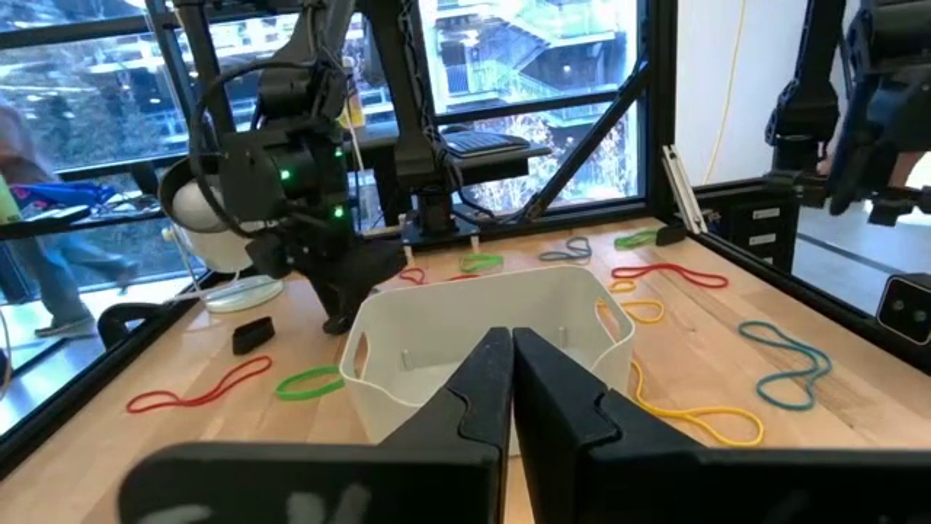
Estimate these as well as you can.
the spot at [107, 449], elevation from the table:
0.0 cm
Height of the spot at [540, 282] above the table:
7.0 cm
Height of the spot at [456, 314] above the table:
5.0 cm
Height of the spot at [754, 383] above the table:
0.0 cm
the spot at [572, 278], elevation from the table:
7.1 cm
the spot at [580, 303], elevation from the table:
5.1 cm
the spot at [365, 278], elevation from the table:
7.6 cm
